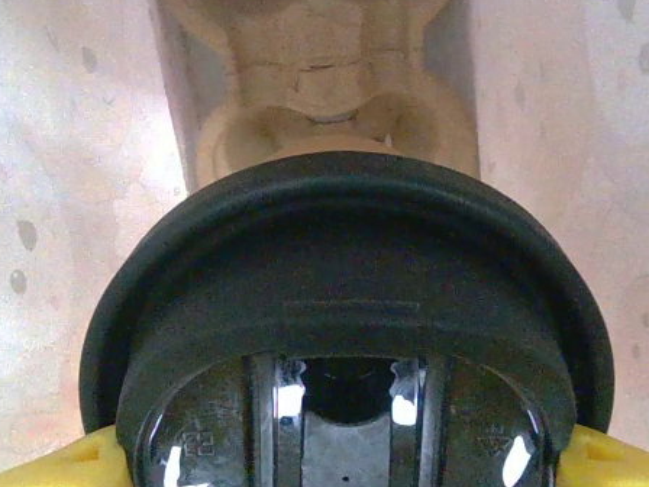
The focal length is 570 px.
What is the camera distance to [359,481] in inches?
3.01

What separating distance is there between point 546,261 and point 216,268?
4.7cm

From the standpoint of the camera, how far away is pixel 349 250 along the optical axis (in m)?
0.076

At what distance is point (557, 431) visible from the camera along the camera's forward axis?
7.3cm

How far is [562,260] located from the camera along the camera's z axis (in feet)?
0.271

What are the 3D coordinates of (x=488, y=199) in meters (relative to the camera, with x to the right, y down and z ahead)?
(0.023, -0.006, 0.080)

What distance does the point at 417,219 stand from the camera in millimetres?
81

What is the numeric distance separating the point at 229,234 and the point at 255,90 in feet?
0.420

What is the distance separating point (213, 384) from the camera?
0.074 m

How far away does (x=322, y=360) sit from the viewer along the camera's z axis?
2.86 inches

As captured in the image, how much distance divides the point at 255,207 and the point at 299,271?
1.2cm

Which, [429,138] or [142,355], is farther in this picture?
[429,138]

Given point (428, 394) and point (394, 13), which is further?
point (394, 13)

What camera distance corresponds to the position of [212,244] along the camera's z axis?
3.20 inches

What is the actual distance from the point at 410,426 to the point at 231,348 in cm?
2.6

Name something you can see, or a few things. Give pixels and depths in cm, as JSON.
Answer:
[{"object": "tan pulp carrier", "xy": [310, 31], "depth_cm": 19.3}, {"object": "takeout coffee", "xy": [346, 321], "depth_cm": 6.6}]

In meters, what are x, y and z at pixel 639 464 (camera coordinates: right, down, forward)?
(0.042, 0.029, 0.074)
